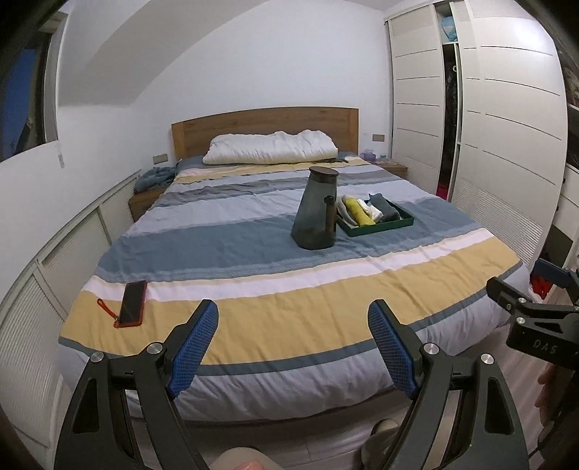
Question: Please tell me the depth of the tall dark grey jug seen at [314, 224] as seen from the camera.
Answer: 61.9 centimeters

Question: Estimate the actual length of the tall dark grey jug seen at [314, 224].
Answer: 23.6 centimeters

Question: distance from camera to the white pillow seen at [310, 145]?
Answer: 132.6 centimeters

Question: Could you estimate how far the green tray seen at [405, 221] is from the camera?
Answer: 73.4 centimeters

